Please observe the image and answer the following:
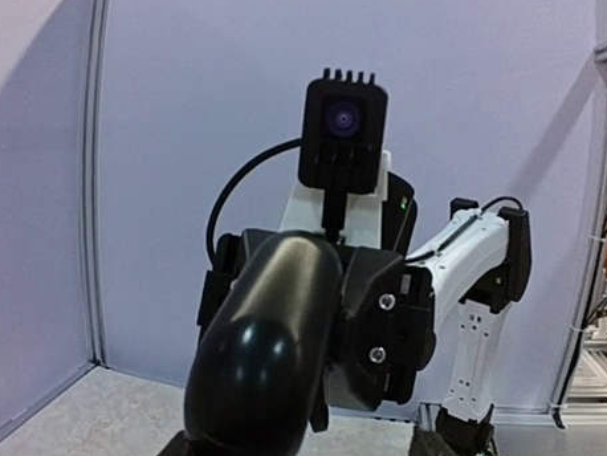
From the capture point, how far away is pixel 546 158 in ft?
2.386

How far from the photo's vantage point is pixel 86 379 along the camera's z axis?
843 mm

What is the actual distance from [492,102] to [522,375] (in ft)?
1.779

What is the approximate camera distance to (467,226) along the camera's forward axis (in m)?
0.443

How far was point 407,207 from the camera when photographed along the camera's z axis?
0.942 ft

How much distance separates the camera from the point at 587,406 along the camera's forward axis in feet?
2.683

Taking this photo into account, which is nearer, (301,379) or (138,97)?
(301,379)

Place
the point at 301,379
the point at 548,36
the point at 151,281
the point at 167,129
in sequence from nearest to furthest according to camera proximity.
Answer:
the point at 301,379
the point at 548,36
the point at 167,129
the point at 151,281

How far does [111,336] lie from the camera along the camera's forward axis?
964 mm

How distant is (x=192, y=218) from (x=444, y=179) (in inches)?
18.98

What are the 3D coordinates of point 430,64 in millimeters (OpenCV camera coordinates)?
(222, -286, 735)

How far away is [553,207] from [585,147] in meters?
0.128

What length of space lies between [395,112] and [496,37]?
0.232m

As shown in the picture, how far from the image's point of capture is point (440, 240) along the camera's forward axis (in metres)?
0.425

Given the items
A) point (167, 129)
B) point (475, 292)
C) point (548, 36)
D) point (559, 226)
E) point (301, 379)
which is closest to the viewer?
point (301, 379)

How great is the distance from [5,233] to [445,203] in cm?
78.1

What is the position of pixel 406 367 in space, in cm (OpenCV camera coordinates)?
(4.6, 6.3, 19.4)

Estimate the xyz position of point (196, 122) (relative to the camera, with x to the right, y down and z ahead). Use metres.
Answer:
(-0.205, -0.202, 0.834)

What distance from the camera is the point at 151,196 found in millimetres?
881

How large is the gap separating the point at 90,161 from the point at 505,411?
1018mm

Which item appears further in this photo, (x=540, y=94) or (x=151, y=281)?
(x=151, y=281)

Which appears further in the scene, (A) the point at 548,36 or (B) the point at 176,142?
(B) the point at 176,142

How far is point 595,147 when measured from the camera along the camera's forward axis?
2.305ft
